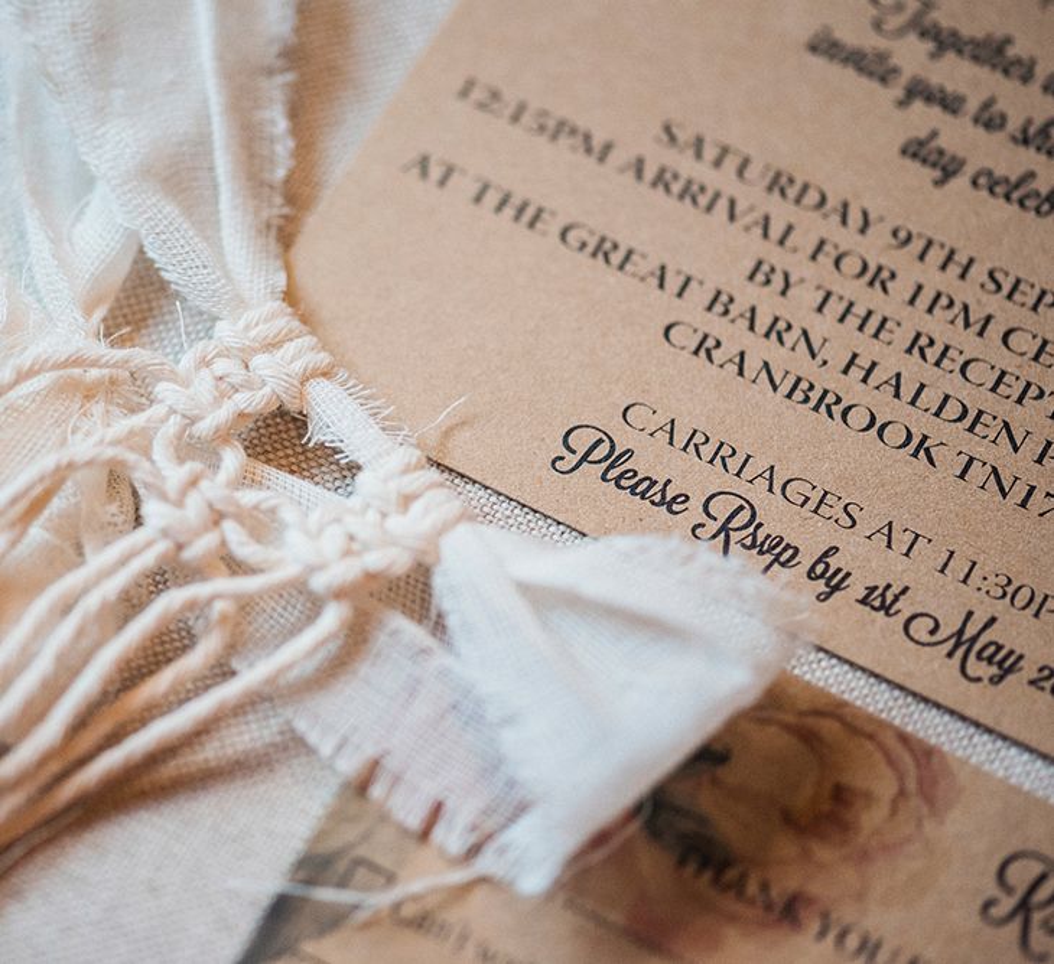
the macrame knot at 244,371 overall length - 15 mm
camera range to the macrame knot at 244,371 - 152 mm
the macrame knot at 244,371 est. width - 9 mm
